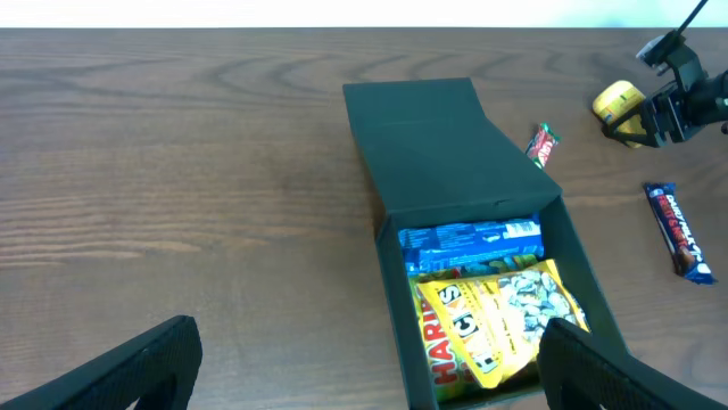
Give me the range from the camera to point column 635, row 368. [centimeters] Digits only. 6.7
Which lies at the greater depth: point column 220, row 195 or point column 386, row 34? point column 386, row 34
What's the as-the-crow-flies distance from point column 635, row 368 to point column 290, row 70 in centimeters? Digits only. 53.9
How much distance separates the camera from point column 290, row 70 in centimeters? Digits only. 53.0
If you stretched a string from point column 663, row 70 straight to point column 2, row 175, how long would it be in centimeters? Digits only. 81.4
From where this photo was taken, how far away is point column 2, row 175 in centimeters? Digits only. 41.0
